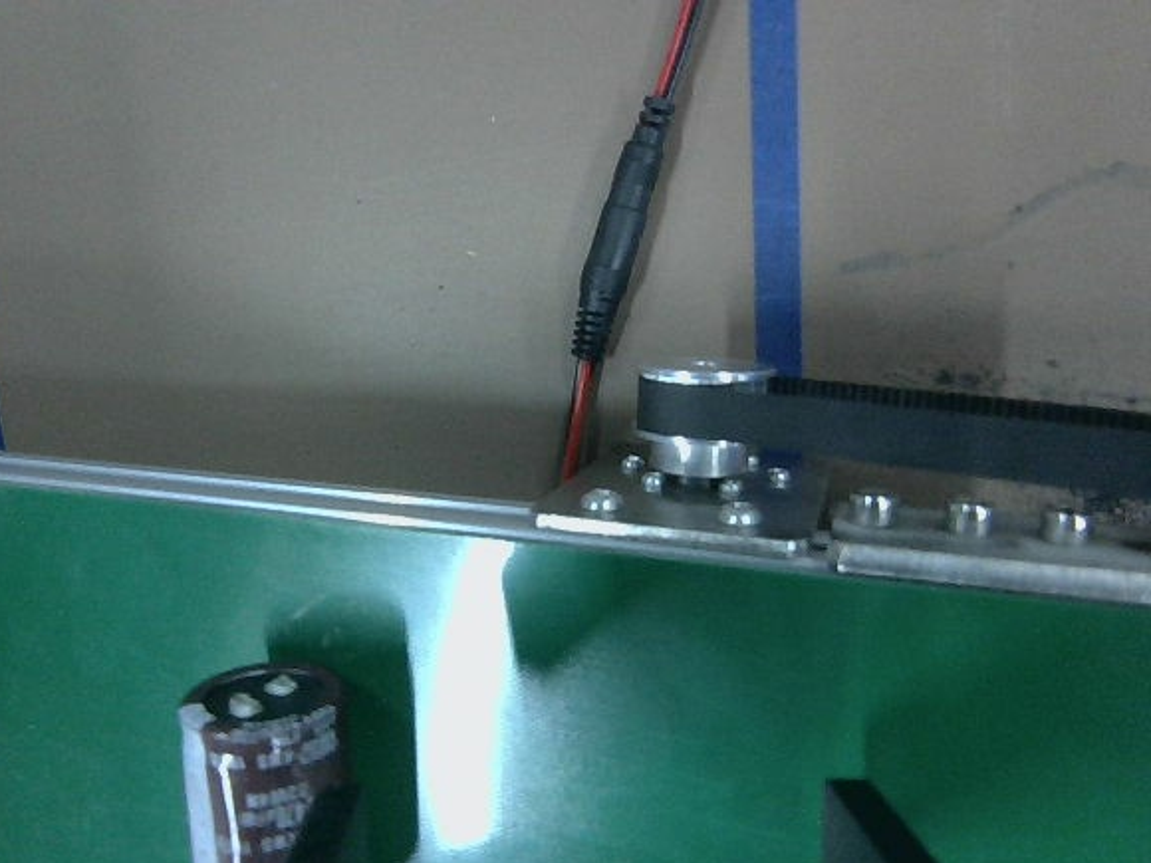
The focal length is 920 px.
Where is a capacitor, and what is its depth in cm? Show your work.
Location: (262, 748)
Endpoints: (185, 788), (345, 774)
Apparent size = √((345 − 185)² + (788 − 774)²) = 161 px
Physical size ≈ 2.9 cm
Distance = focal length × physical size / apparent size = 920 × 2.9 / 161 = 16.6 cm
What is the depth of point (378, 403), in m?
0.245
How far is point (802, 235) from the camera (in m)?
0.203
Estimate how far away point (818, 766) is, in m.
0.155
